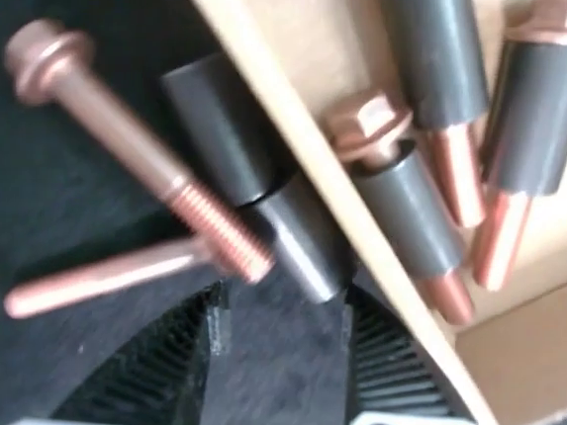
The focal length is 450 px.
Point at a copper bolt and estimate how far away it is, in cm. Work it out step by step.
Pixel: (53, 292)
Edges: (103, 261), (112, 292)
Size in pixels = √((112 - 103)² + (292 - 261)²) = 32 px
Physical size ≈ 1.0 cm
Depth = focal length · physical size / size in pixels = 450 · 1.0 / 32 = 14.1 cm
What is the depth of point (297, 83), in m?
0.122
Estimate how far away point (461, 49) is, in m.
0.106
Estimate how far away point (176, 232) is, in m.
0.141
